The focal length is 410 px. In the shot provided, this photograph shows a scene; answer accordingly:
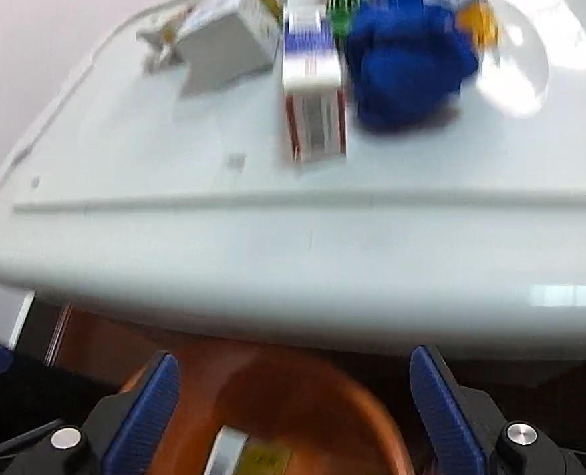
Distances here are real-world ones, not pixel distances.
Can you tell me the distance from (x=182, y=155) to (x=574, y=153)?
0.252m

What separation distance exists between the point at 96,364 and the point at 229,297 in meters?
0.621

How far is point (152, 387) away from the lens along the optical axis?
0.300ft

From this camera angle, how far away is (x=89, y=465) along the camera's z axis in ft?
0.210

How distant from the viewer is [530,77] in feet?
0.747

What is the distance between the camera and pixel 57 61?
69.7cm

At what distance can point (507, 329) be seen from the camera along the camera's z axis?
153mm

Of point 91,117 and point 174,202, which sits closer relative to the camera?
point 174,202

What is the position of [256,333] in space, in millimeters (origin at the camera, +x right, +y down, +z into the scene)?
(-19, 48, 203)

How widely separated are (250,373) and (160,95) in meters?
0.265

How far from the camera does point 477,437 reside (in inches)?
2.77

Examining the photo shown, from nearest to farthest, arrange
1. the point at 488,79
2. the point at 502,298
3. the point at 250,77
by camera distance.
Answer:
1. the point at 502,298
2. the point at 488,79
3. the point at 250,77

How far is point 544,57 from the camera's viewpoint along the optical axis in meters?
0.236

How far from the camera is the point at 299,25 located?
0.236 meters

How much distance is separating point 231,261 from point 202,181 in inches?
2.81

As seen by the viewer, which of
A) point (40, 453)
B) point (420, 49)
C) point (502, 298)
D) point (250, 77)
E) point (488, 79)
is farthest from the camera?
point (250, 77)

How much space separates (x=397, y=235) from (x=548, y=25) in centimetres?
24.5

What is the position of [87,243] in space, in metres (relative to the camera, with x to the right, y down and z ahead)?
(-0.142, 0.003, 0.258)

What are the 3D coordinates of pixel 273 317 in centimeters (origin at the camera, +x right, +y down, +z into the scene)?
(-0.9, 3.8, 19.3)

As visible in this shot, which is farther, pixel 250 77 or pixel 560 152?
pixel 250 77

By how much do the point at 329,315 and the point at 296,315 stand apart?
0.053 ft

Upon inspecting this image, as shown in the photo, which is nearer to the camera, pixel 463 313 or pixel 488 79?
pixel 463 313

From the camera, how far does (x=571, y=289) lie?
147mm
